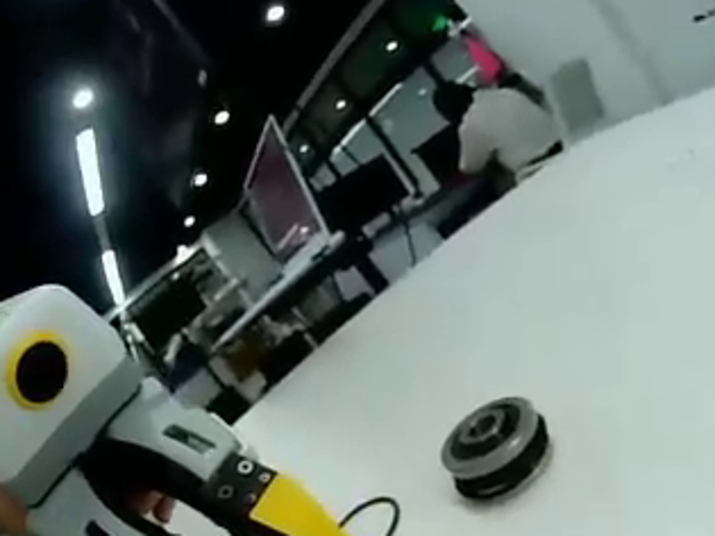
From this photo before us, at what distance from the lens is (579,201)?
517mm

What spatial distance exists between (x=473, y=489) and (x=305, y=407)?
0.994 ft

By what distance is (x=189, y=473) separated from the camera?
15.6cm

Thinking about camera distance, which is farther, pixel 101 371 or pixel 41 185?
pixel 41 185

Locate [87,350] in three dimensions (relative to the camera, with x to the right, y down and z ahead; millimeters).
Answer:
(-104, 26, 162)

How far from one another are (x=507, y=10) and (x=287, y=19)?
5.772ft

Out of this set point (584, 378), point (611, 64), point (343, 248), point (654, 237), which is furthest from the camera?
point (611, 64)

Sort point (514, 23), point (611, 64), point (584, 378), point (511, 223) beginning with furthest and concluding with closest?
1. point (514, 23)
2. point (611, 64)
3. point (511, 223)
4. point (584, 378)

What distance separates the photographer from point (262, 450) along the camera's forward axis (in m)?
0.413

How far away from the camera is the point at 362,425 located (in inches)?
12.23

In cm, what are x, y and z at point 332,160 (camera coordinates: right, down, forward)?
(-26.4, -109.7, 477.4)

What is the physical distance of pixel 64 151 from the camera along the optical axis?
2733 millimetres

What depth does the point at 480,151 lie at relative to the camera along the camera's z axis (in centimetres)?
216.8

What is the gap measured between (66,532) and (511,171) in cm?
222.5

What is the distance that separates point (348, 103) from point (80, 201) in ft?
8.139

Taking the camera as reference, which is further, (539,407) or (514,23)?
(514,23)

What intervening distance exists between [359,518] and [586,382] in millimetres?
125

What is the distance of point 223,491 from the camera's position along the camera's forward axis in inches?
5.90

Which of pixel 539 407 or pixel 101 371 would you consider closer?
pixel 101 371

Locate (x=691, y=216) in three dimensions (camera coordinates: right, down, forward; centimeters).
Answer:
(22.6, -4.9, 27.5)

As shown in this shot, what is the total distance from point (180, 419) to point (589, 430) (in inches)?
6.35

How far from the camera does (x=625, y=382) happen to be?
6.68 inches

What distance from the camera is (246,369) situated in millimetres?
4034
